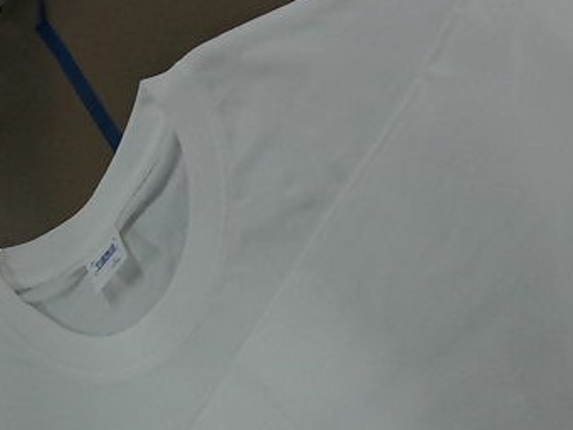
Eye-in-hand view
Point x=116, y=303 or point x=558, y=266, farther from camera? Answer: The farther one is point x=116, y=303.
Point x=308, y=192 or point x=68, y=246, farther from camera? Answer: The farther one is point x=68, y=246.
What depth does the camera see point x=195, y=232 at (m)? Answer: It's 0.41 meters away.
